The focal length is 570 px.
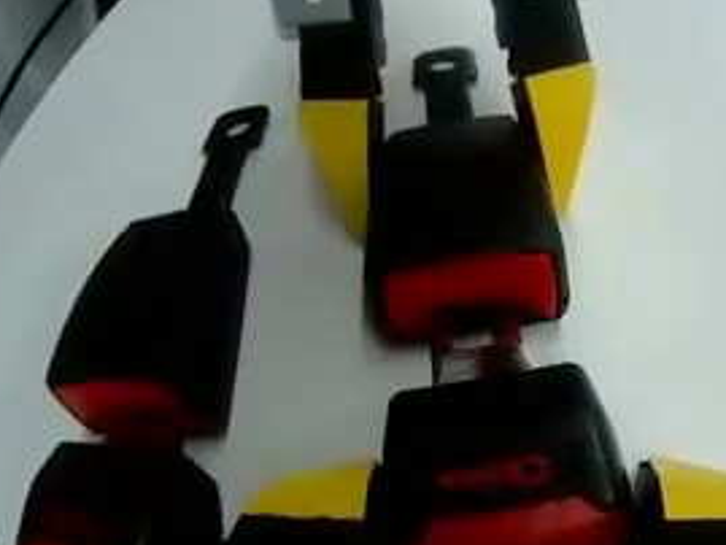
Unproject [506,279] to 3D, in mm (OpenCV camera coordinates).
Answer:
(35, 2, 139)

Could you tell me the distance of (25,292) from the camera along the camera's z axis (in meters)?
0.231

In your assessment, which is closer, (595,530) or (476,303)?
(595,530)

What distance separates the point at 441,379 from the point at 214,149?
0.152 meters

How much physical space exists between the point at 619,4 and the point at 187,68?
0.253 meters

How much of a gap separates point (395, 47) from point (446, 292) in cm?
17.6

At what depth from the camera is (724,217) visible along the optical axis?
0.513 feet

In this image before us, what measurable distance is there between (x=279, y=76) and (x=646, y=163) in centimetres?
18.8

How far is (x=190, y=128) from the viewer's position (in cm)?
27.4

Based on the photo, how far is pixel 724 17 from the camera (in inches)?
8.93

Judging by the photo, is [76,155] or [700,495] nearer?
[700,495]

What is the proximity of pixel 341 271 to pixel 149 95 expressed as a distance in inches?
7.96

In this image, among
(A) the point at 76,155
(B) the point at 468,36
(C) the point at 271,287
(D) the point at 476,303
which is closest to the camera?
(D) the point at 476,303

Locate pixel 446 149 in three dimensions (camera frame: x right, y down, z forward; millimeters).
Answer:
(25, -37, 169)

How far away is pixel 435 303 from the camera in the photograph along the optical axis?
146 millimetres

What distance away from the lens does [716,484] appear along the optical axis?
82 mm

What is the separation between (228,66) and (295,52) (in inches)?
1.68

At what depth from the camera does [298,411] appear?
0.160m

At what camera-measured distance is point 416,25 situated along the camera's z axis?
28.2 cm

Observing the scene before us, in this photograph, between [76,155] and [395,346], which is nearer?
[395,346]

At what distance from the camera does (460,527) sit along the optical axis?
10.3cm

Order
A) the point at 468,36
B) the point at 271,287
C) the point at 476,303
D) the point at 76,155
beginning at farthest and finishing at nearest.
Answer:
1. the point at 76,155
2. the point at 468,36
3. the point at 271,287
4. the point at 476,303

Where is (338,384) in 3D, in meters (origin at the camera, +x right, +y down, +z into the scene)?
(-0.008, 0.032, 0.162)
